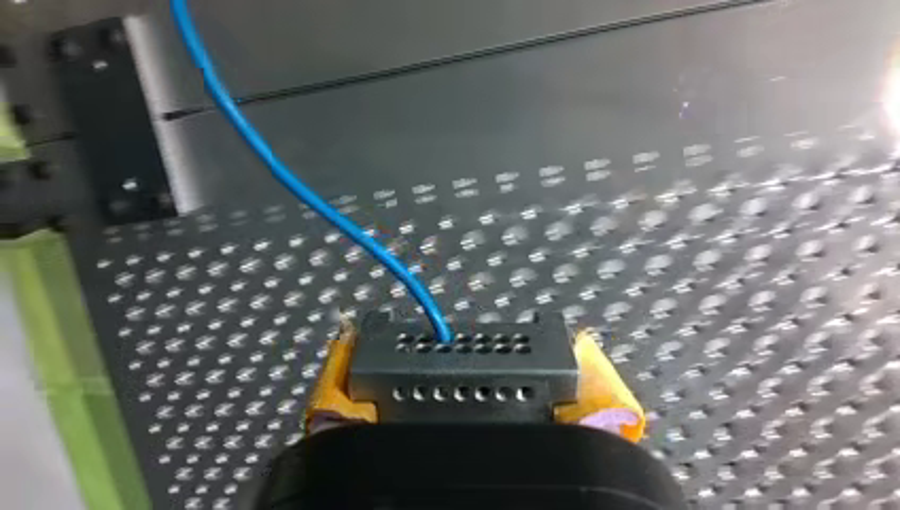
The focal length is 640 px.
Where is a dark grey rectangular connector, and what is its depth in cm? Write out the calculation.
Position in the image: (497, 377)
Edge pixels: (351, 367), (576, 369)
Span in the image = sqrt((576 - 351)^2 + (369 - 367)^2) = 225 px
Physical span ≈ 4.0 cm
Depth = focal length * physical span / span in the image = 640 * 4.0 / 225 = 11.4 cm
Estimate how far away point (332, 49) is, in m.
0.29
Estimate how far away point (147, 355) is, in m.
0.36
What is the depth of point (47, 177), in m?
0.35
